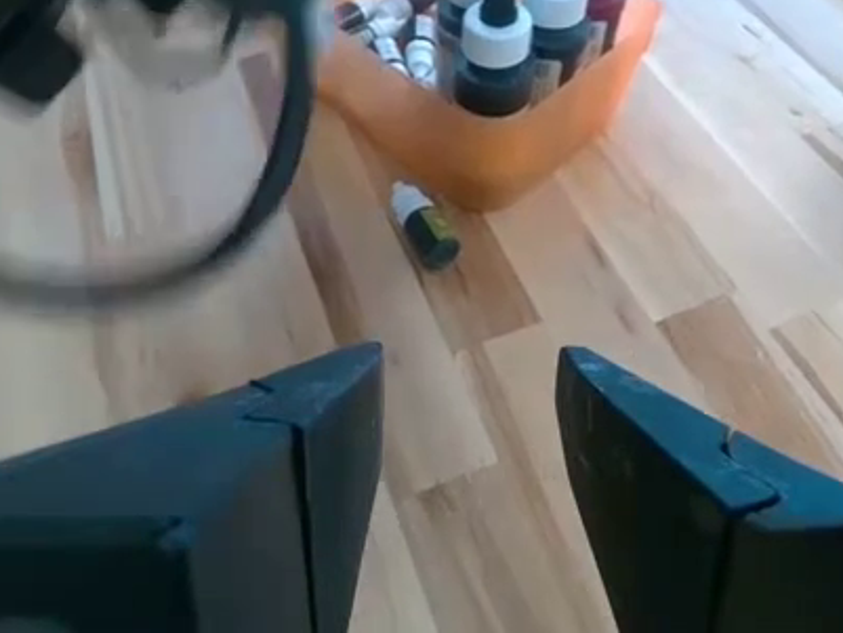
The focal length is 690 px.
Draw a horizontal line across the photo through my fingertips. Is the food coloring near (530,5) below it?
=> No.
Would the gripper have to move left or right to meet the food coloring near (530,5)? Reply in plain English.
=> Right, judging by the image.
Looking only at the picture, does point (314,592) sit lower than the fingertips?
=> Yes.
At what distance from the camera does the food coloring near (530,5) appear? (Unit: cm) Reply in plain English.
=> I'd estimate 27.4 centimeters.
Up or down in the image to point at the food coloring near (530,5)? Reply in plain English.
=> It's up.
